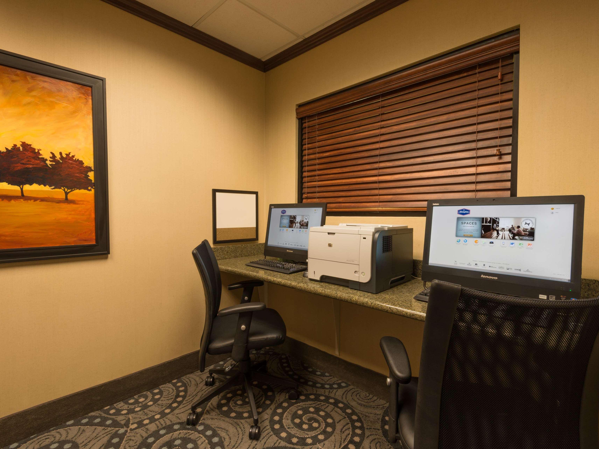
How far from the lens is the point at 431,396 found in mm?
805

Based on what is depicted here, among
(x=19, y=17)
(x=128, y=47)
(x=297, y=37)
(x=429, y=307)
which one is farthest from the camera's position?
(x=297, y=37)

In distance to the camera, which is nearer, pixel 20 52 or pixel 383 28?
pixel 20 52

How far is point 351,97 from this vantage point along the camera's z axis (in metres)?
2.18

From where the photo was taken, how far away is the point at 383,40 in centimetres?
198

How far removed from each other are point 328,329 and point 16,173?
222 cm

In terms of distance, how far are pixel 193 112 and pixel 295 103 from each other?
87cm

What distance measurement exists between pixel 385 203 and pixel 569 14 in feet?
4.21

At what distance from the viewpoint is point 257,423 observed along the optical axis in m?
1.61

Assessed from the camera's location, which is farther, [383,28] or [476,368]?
[383,28]

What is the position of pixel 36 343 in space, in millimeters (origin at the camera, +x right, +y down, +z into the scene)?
(-1496, 679, 1652)

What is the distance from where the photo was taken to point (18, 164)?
1.57 metres

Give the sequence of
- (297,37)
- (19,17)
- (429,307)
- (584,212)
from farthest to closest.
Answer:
(297,37) → (19,17) → (584,212) → (429,307)

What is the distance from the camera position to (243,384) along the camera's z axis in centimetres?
195

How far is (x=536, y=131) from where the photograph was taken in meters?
1.45

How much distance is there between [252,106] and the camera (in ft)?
8.94

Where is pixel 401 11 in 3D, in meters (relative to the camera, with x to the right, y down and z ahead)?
(0.67, -1.39, 1.89)

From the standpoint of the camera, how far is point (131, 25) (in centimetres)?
198

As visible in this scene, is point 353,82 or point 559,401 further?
point 353,82

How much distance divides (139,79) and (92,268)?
131 centimetres

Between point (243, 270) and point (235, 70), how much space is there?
1.79 m

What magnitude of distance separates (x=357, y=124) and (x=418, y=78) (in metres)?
0.51

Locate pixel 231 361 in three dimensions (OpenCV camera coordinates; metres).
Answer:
(-0.57, 1.15, 2.43)
